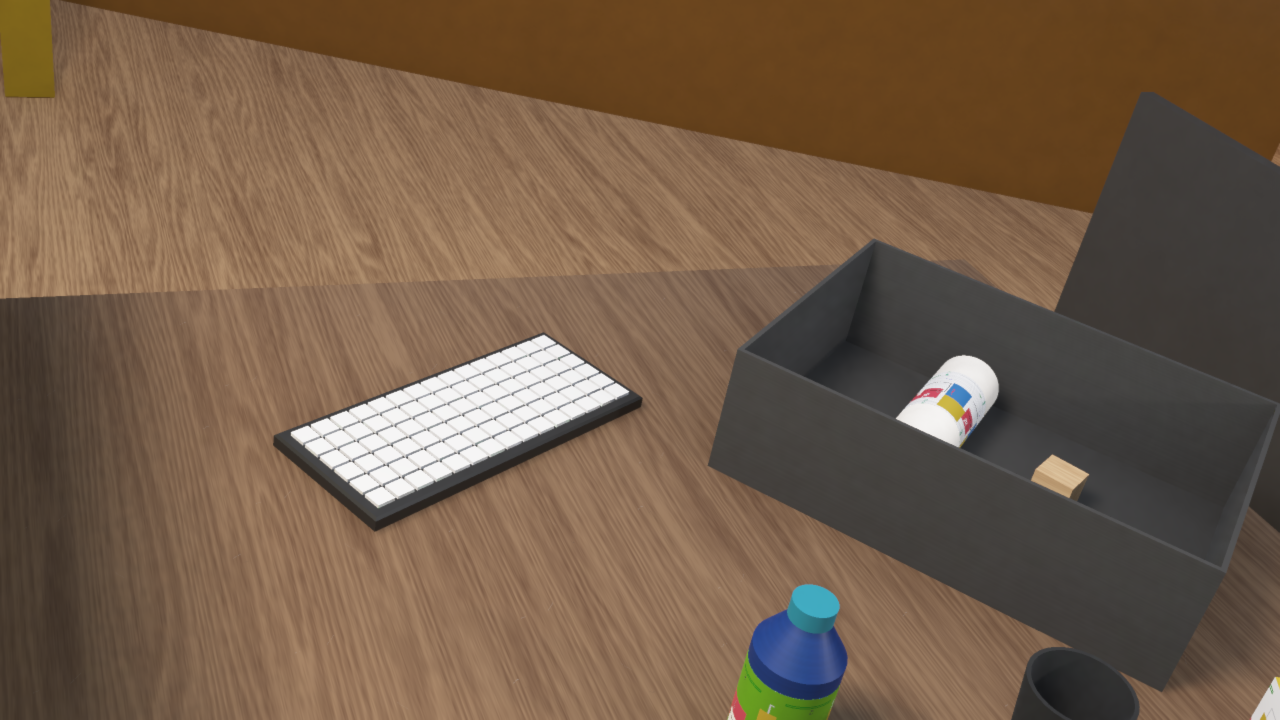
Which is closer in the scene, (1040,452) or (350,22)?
(1040,452)

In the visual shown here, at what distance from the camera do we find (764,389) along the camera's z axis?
3.588 feet

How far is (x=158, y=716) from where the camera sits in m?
0.82

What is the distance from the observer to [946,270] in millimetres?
1293

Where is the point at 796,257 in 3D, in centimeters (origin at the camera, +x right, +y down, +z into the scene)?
(38.9, -25.5, 331.2)

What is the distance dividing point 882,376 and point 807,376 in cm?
8.3

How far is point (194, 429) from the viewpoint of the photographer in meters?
1.07

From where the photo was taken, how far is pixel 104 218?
2866 millimetres

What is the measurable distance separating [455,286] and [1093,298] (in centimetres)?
83.1

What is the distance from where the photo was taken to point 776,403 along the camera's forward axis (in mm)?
1093

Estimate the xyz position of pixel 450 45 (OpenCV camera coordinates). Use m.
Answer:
(-0.545, -0.905, 3.838)

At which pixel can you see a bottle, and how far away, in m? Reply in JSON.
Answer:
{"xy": [793, 662], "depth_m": 0.819}

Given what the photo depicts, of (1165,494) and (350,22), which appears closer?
(1165,494)

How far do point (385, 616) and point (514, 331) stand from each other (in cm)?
41.3

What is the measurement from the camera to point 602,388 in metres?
1.20

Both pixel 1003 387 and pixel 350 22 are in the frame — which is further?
pixel 350 22

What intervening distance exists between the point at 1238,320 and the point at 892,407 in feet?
1.55

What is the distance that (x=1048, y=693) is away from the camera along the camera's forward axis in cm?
89.4
